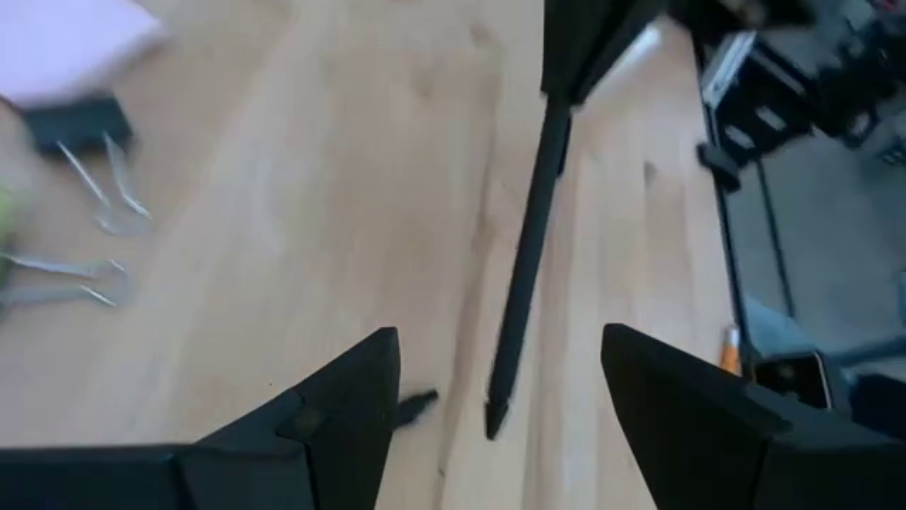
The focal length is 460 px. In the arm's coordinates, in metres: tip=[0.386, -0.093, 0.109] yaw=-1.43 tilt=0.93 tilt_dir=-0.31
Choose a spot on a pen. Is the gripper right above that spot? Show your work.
Pen: pixel (520, 284)
Spot straight below the gripper: (349, 405)
Error right in the picture ≈ 0.034 m
Error up in the picture ≈ 0.035 m
Picture right, in the arm's axes = (cos(yaw), sin(yaw)) = (cos(-1.43), sin(-1.43)) = (0.140, -0.990)
Picture up, in the arm's axes = (-sin(yaw), cos(yaw)) = (0.990, 0.140)
Move = error right * picture right + error up * picture up = 0.034 * (0.140, -0.990) + 0.035 * (0.990, 0.140) = (0.039, -0.029) m
New position = tip + move = (0.386, -0.093) + (0.039, -0.029) = (0.425, -0.122) m
Distance to move = sqrt(0.039^2 + (-0.029)^2) = 0.049 m
Lined up (within 0.02 m)? 0.049 >= 0.02, so no
